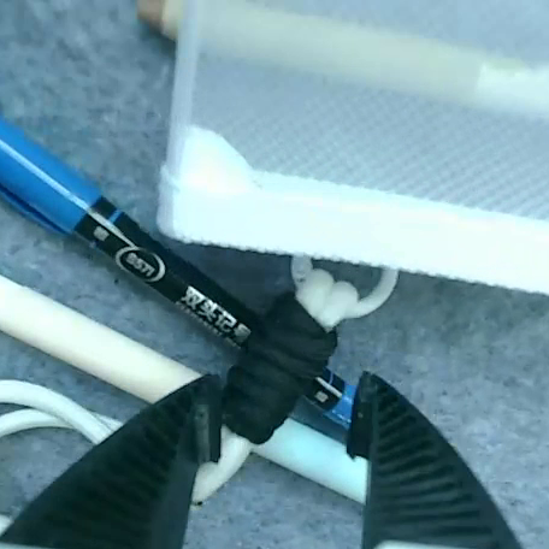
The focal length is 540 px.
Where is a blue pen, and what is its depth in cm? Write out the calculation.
Pixel: (13, 165)
Edge pixels: (68, 234), (99, 193)
Size in the image = √((99 - 68)² + (234 - 193)²) = 51 px
Physical size ≈ 1.1 cm
Distance = focal length · physical size / size in the image = 540 · 1.1 / 51 = 11.6 cm
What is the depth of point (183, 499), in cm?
10.5
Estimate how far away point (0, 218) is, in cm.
12.7
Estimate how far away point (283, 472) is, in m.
0.16
